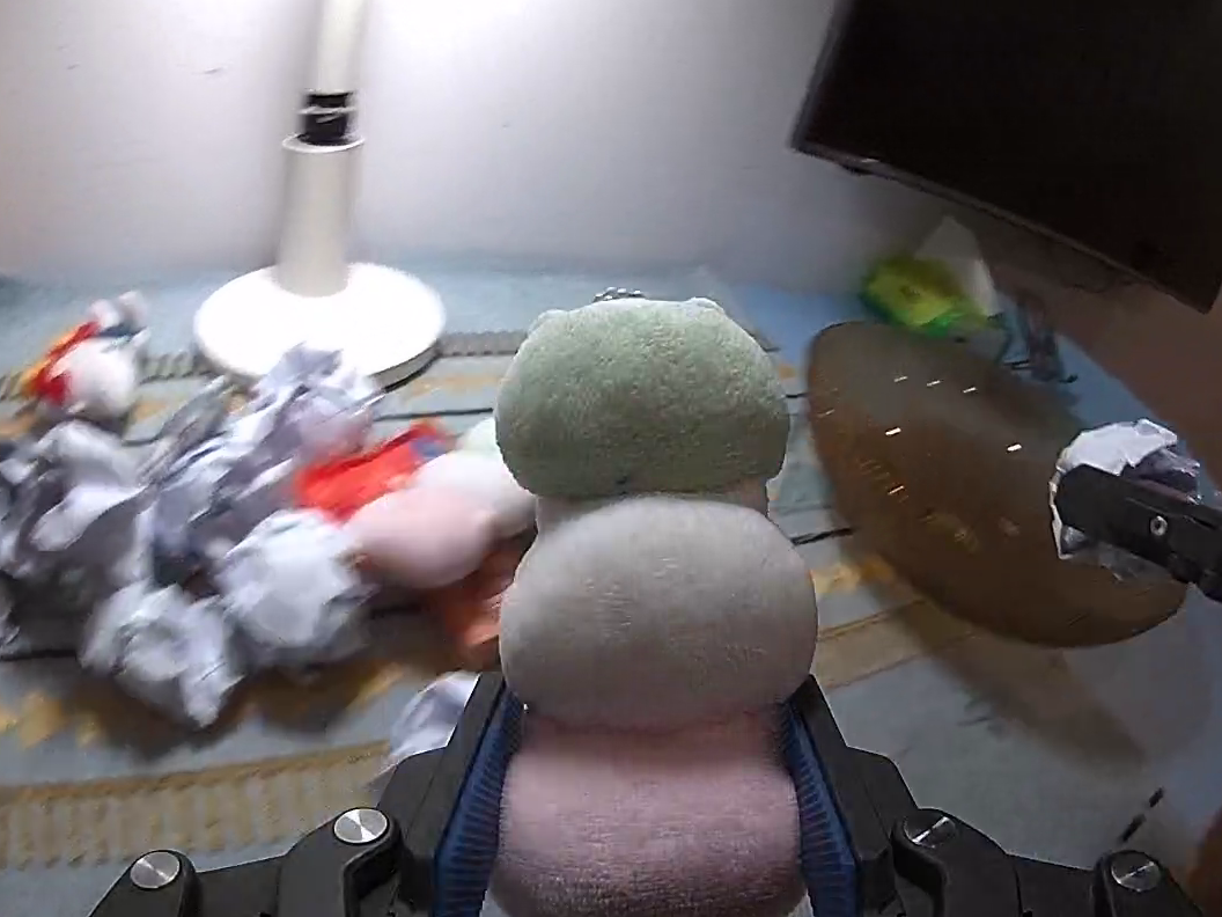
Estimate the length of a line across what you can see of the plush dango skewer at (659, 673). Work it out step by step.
Real size: about 4.6 cm
Edge pixels: (504, 672), (805, 674)
Size in pixels = sqrt((805 - 504)^2 + (674 - 672)^2) = 301 px
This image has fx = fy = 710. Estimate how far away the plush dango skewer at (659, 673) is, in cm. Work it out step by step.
Depth = focal length * real size / size in pixels = 710 * 4.6 / 301 = 10.9 cm
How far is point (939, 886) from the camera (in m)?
0.066
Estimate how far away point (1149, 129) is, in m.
0.543
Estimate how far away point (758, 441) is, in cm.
11.7
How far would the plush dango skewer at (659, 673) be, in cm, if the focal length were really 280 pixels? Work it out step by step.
Depth = focal length * real size / size in pixels = 280 * 4.6 / 301 = 4.3 cm
